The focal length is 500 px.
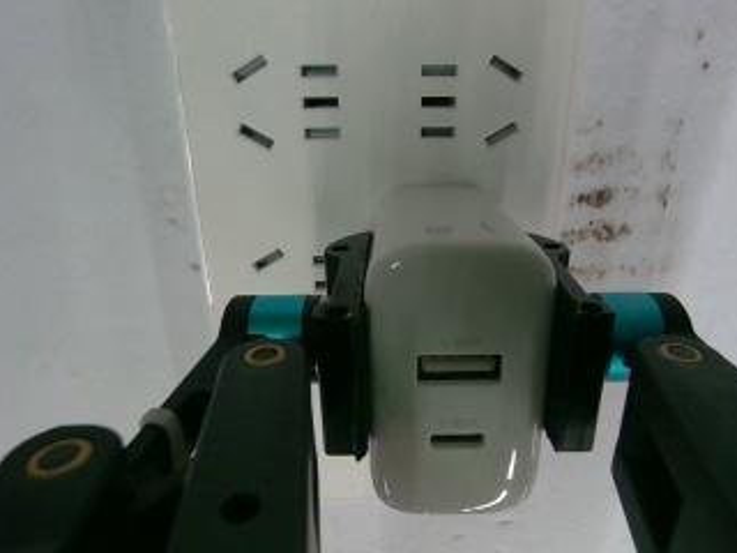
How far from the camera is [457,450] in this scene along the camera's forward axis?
87 millimetres

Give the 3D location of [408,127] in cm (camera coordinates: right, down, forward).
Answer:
(0.9, -3.3, 11.0)

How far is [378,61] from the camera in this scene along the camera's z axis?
0.344 ft

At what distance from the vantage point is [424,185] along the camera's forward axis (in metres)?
0.114

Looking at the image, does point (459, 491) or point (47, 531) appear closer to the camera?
point (47, 531)

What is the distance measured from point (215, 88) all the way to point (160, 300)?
74 millimetres

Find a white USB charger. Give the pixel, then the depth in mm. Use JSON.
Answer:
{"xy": [459, 355], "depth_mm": 83}

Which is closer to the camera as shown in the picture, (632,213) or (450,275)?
(450,275)

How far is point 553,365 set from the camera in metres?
0.083

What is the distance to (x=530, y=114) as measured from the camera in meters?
0.109

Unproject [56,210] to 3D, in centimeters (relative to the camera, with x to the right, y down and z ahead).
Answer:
(-8.8, -1.9, 14.5)

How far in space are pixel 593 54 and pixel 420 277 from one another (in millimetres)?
95

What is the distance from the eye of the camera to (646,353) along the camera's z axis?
0.071 meters

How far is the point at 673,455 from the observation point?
0.059m

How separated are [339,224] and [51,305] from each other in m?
0.099

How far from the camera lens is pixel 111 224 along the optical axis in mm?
146

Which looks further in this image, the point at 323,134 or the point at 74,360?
the point at 74,360

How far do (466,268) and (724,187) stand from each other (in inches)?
4.58
